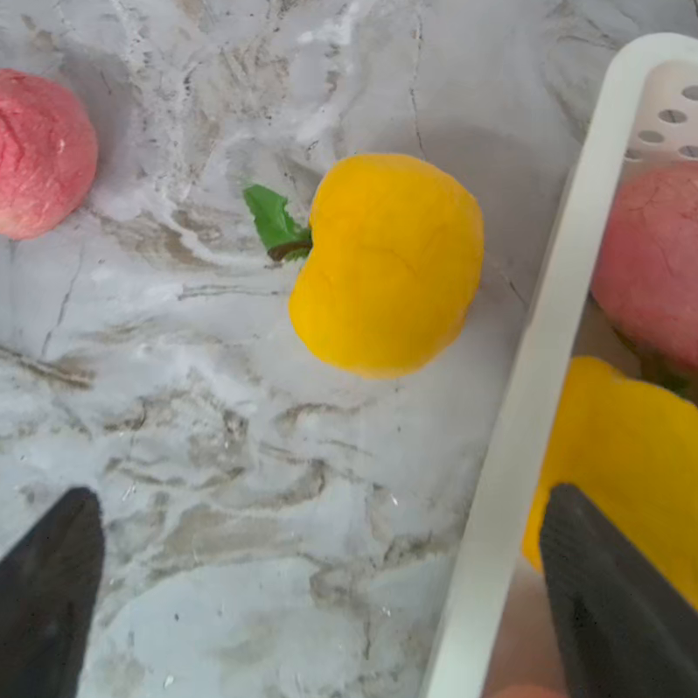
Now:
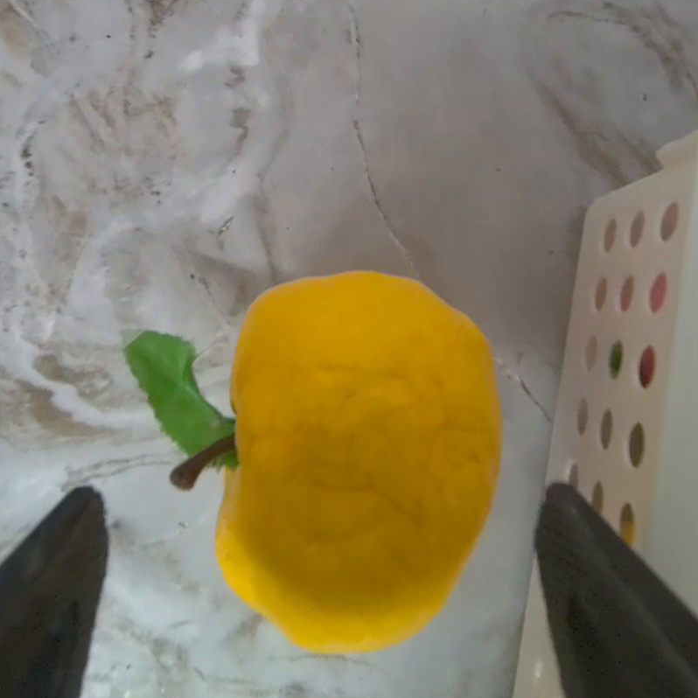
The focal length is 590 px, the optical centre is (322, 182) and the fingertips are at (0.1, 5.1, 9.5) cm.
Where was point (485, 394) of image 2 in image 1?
[471, 226]
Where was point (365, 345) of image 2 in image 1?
[400, 184]
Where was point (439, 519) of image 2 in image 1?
[432, 284]
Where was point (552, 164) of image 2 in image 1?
[550, 136]
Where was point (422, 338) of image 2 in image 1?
[436, 184]
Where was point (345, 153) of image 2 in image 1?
[402, 109]
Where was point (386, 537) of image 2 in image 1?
[400, 283]
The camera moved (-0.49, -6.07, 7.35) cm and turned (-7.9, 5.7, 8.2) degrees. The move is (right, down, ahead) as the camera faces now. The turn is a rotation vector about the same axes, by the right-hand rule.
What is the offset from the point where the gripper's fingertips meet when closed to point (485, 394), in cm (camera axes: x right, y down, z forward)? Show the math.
Same point in image 1: (471, 226)
Lens distortion: small
Corrected for the turn = (471, 226) rotated by (7.9, -5.7, -8.2) degrees = (409, 127)
Shift in y = 127 - 394 = -267 px
Pixels from centre = 127 - 182 = -55 px
Depth = (focal length · move down - pixels from centre · move ahead) / shift = (590 · (-6.07) - (-55) · 7.35) / (-267) = (-3581.3 - (-404.25)) / (-267) = -3177.05 / (-267) = 11.9 cm
Right of the camera ≈ 3.3 cm
Down from the camera ≈ 4.0 cm
Offset = (right, down, depth) - fingertips = (3.3, 4.0, 11.9) - (0.1, 5.1, 9.5) = (3.2, -1.1, 2.4) cm
Between the fingers? no
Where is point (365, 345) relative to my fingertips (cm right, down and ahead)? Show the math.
Same point in image 1: (400, 184)
Lens distortion: small
Corrected for the turn = (400, 184) rotated by (7.9, -5.7, -8.2) degrees = (335, 96)
Shift in y = 96 - 345 = -249 px
Pixels from centre = 96 - 182 = -86 px
Depth = (focal length · move down - pixels from centre · move ahead) / shift = (590 · (-6.07) - (-86) · 7.35) / (-249) = (-3581.3 - (-632.1)) / (-249) = -2949.2 / (-249) = 11.8 cm
Right of the camera ≈ 0.9 cm
Down from the camera ≈ 3.0 cm
Offset = (right, down, depth) - fingertips = (0.9, 3.0, 11.8) - (0.1, 5.1, 9.5) = (0.8, -2.1, 2.3) cm
Between the fingers? no
